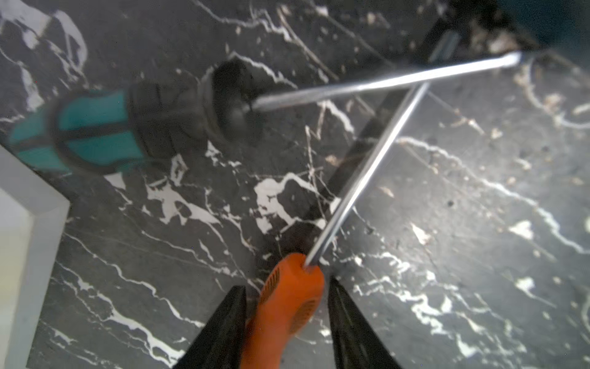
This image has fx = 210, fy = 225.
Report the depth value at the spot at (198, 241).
97 millimeters
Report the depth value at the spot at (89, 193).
101 millimeters
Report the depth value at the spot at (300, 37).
66 millimeters
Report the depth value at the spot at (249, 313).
102 millimeters
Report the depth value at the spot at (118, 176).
95 millimeters
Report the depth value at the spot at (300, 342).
103 millimeters
